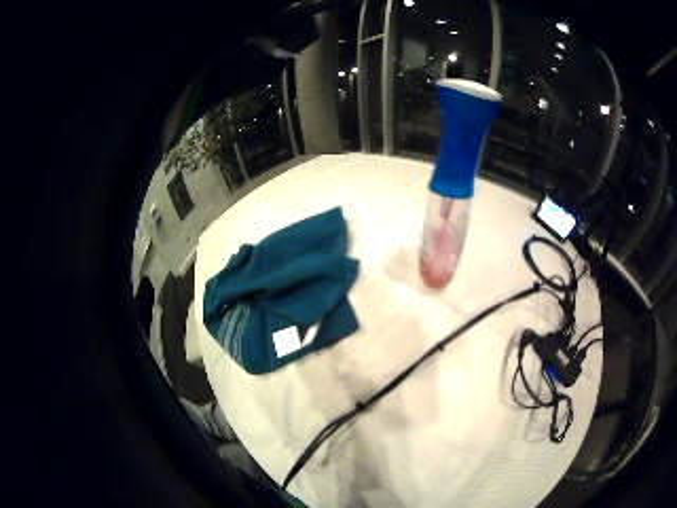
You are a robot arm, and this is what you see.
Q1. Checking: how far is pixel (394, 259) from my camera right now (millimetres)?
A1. 305 millimetres

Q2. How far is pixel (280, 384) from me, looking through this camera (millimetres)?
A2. 168 millimetres

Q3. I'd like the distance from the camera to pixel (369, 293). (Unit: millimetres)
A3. 265 millimetres

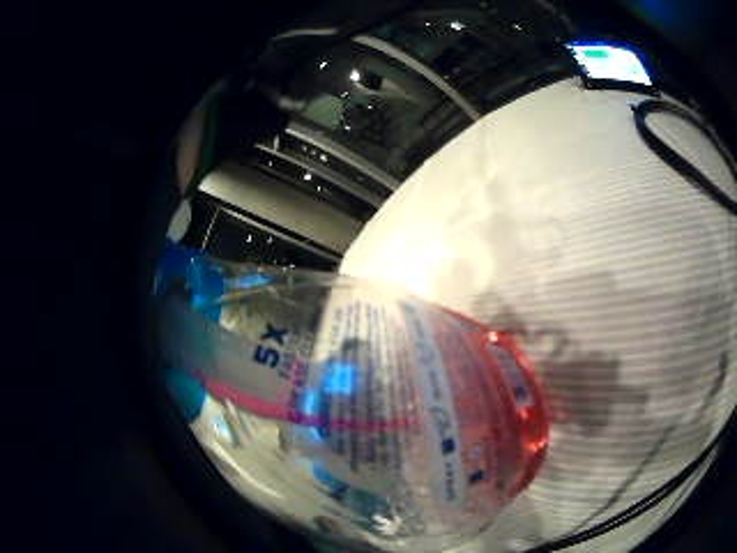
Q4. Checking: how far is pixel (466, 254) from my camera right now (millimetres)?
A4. 182 millimetres

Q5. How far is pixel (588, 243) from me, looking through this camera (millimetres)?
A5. 98 millimetres

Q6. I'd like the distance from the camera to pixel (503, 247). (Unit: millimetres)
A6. 152 millimetres

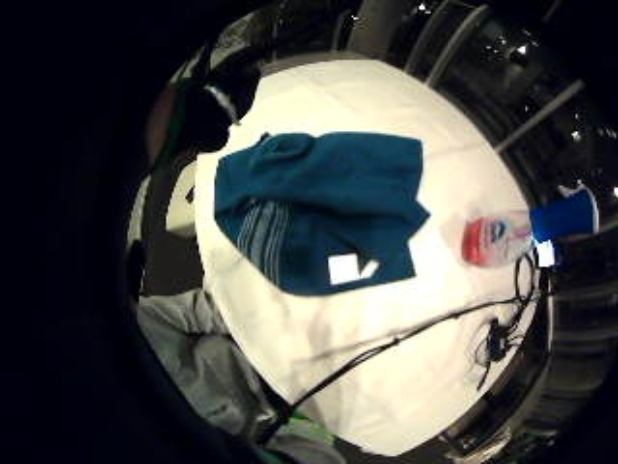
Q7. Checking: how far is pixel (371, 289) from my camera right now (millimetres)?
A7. 232 millimetres

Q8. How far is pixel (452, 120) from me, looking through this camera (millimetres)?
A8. 383 millimetres

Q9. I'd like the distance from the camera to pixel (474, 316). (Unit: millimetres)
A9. 246 millimetres

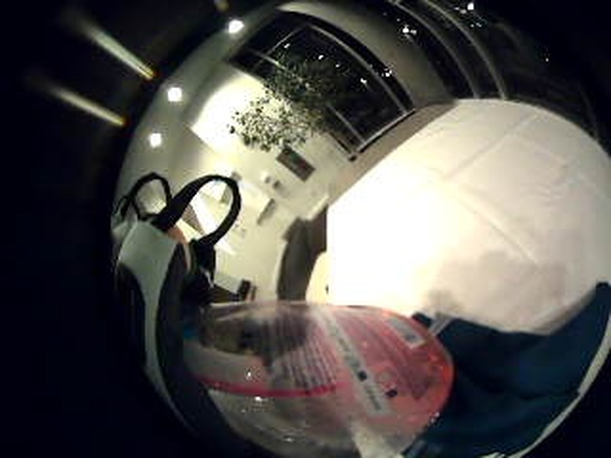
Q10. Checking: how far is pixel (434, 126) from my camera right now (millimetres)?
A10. 420 millimetres

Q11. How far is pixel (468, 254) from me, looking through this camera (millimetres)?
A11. 195 millimetres

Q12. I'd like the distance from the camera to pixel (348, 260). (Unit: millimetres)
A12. 371 millimetres

